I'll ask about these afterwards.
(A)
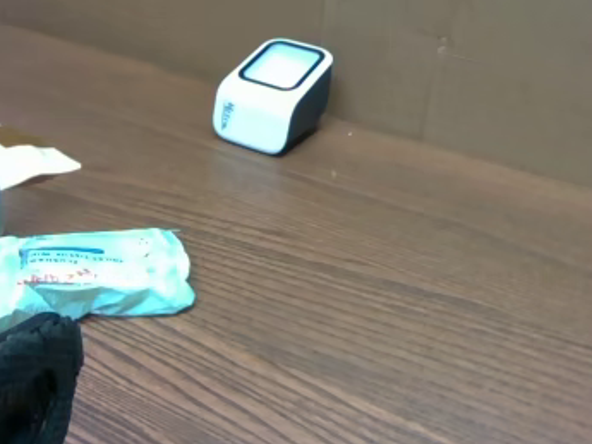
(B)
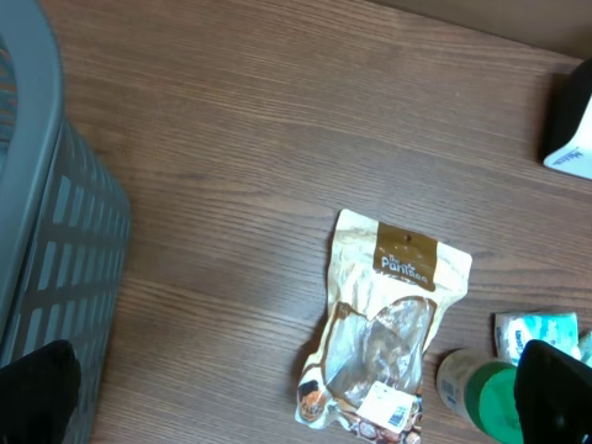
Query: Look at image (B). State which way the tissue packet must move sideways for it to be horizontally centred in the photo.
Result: left
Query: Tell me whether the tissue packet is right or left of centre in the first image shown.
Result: left
